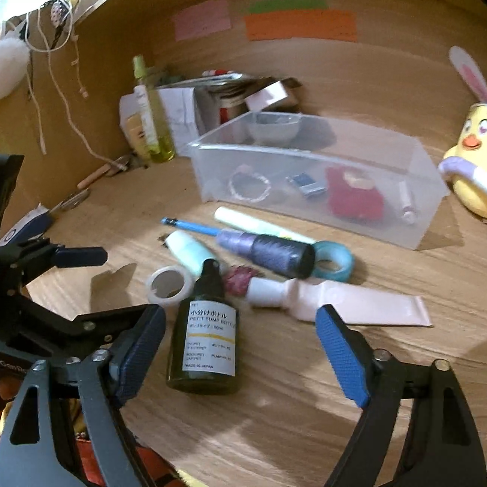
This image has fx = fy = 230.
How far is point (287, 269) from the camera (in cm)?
15.0
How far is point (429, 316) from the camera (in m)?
0.135
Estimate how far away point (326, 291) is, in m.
0.155
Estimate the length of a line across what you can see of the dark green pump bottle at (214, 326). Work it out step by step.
Actual span ~ 3.6 cm
Edges: (174, 326), (238, 326)
Apparent span = 238 - 174 = 64 px
